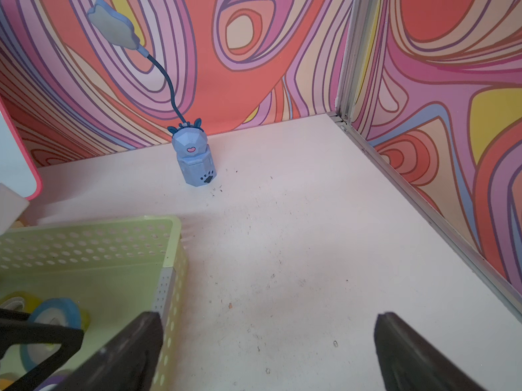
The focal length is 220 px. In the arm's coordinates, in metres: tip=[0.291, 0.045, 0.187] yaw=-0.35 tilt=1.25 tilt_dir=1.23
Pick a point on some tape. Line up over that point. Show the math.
Tape: at (22, 301)
Going straight down, the gripper lands at: (278, 390)
Error right in the image ≈ -0.322 m
Error up in the image ≈ 0.077 m
Image right, in the arm's axes = (cos(yaw), sin(yaw)) = (cos(-0.35), sin(-0.35)) = (0.939, -0.343)
Image up, in the arm's axes = (-sin(yaw), cos(yaw)) = (0.343, 0.939)
Move = error right × image right + error up × image up = -0.322 × (0.939, -0.343) + 0.077 × (0.343, 0.939) = (-0.276, 0.183) m
Target = tip + move = (0.291, 0.045) + (-0.276, 0.183) = (0.015, 0.228) m
Length of the move = √((-0.276)² + 0.183²) = 0.331 m
Lined up already (within 0.02 m)? 0.331 ≥ 0.02, so no
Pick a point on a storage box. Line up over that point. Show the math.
Storage box: at (115, 264)
Going straight down, the gripper lands at: (278, 390)
Error right in the image ≈ -0.227 m
Error up in the image ≈ 0.126 m
Image right, in the arm's axes = (cos(yaw), sin(yaw)) = (cos(-0.35), sin(-0.35)) = (0.939, -0.343)
Image up, in the arm's axes = (-sin(yaw), cos(yaw)) = (0.343, 0.939)
Move = error right × image right + error up × image up = -0.227 × (0.939, -0.343) + 0.126 × (0.343, 0.939) = (-0.170, 0.196) m
Target = tip + move = (0.291, 0.045) + (-0.170, 0.196) = (0.121, 0.241) m
Length of the move = √((-0.170)² + 0.196²) = 0.259 m
Lined up already (within 0.02 m)? 0.259 ≥ 0.02, so no
